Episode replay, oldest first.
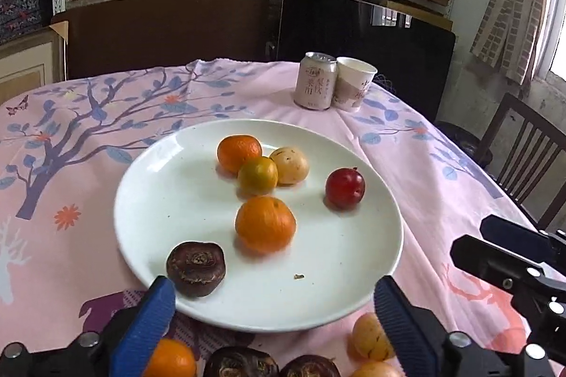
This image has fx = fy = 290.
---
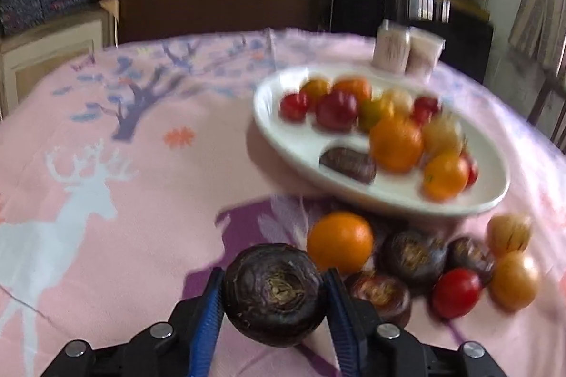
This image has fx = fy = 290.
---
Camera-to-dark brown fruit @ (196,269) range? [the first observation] 7.5 inches.
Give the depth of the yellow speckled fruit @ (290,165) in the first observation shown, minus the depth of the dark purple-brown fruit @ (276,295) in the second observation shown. 7.3 inches.
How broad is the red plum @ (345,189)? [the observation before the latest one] 1.6 inches.
